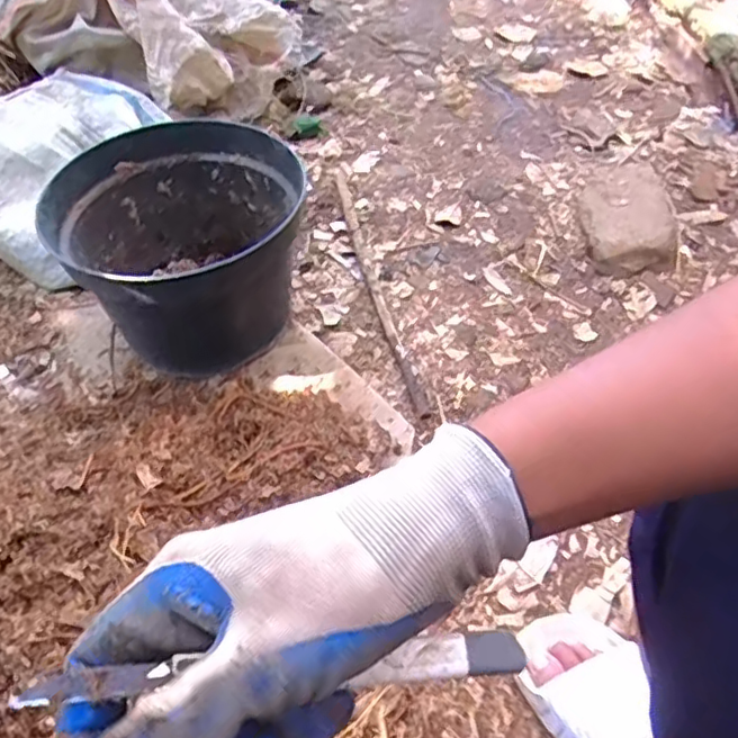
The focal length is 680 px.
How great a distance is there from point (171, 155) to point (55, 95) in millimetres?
287

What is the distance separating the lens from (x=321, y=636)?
7.88 inches

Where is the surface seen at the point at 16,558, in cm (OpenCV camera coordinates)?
(-33.2, 17.9, 64.2)

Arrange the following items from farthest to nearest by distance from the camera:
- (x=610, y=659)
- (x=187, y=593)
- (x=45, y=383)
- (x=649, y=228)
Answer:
1. (x=649, y=228)
2. (x=45, y=383)
3. (x=610, y=659)
4. (x=187, y=593)

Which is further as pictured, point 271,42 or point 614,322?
point 271,42

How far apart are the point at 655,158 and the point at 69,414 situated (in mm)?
1012

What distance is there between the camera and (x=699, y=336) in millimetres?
260

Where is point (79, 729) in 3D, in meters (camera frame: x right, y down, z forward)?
(-0.094, 0.118, 0.222)

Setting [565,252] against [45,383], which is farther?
[565,252]

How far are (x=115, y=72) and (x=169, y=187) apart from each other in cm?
32.8

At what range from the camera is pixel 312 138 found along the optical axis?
1.223 meters

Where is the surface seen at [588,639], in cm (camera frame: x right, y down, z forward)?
(22.0, 27.1, 68.2)

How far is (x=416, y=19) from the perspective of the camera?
1473 millimetres

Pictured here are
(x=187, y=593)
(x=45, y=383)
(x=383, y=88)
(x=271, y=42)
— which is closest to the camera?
(x=187, y=593)

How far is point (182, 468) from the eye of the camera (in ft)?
2.526

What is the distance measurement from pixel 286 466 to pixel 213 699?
1.912ft

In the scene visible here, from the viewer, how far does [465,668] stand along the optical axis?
10.09 inches

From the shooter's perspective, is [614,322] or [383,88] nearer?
[614,322]

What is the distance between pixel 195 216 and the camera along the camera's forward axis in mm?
1006

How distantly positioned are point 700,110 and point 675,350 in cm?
118.0

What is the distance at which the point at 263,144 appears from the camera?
2.972 feet

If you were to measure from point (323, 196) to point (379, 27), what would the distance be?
559mm

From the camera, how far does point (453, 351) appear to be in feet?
3.023
